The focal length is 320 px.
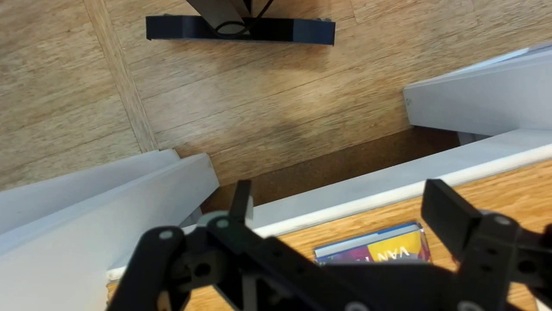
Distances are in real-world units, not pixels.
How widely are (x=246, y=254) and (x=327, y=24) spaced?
1046 mm

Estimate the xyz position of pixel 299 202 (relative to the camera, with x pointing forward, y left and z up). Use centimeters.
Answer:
(55.8, -3.7, -7.9)

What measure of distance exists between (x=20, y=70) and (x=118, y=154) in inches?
19.10

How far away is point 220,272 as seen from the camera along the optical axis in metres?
0.116

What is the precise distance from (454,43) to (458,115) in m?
0.479

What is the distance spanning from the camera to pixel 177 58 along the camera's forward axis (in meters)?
1.177

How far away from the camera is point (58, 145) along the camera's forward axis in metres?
1.256

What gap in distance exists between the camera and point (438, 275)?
9.1 centimetres

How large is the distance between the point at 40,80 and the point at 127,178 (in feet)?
2.322

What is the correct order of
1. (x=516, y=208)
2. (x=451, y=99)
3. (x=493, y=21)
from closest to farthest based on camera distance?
(x=516, y=208)
(x=451, y=99)
(x=493, y=21)

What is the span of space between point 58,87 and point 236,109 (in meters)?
0.695

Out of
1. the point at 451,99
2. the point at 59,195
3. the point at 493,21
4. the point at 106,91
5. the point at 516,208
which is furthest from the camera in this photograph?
the point at 106,91

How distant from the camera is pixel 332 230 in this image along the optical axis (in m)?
0.471

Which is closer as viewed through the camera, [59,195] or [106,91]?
[59,195]

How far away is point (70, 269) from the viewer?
0.462 m

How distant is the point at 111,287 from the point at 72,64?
3.349 feet

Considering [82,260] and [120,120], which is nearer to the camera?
[82,260]

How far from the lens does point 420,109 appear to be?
1.014 m

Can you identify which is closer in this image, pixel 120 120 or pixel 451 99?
pixel 451 99

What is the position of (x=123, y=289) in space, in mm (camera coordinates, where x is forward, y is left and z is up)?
(85, 41, -35)

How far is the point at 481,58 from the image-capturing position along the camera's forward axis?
3.639ft

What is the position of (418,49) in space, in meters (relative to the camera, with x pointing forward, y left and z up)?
(1.116, -0.495, 0.380)

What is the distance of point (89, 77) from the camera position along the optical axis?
3.960 feet
